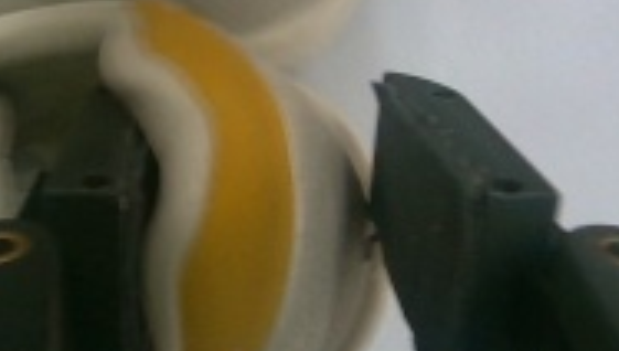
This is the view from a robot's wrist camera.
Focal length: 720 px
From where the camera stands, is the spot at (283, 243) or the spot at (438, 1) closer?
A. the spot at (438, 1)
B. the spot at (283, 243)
B

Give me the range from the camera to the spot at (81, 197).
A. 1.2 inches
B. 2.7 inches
B

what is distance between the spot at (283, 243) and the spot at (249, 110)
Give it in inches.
0.6 inches

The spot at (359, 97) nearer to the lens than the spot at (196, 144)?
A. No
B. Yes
A

